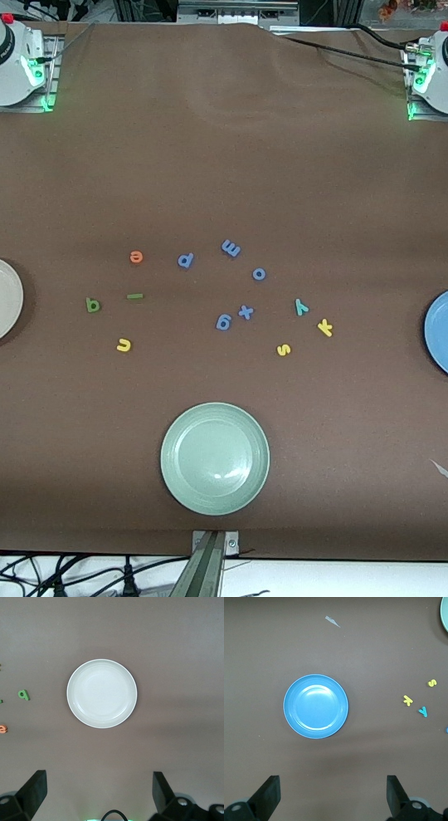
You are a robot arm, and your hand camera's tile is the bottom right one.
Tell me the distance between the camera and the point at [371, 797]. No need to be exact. The camera sees the point at [371, 797] at a depth of 60 cm.
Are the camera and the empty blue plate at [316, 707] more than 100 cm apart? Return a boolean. False
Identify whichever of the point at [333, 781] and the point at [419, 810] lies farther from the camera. Given the point at [333, 781] and the point at [419, 810], the farther one from the lens is the point at [333, 781].
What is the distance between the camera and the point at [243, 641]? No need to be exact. The point at [243, 641] is at a depth of 57 cm.
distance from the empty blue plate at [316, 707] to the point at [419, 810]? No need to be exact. From the empty blue plate at [316, 707] to the point at [419, 810] it is 49 cm.
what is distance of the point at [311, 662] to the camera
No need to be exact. The camera's distance to the point at [311, 662] comes out to 57 cm.
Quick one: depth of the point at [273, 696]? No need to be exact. Measured from the camera, the point at [273, 696] is 58 cm away.
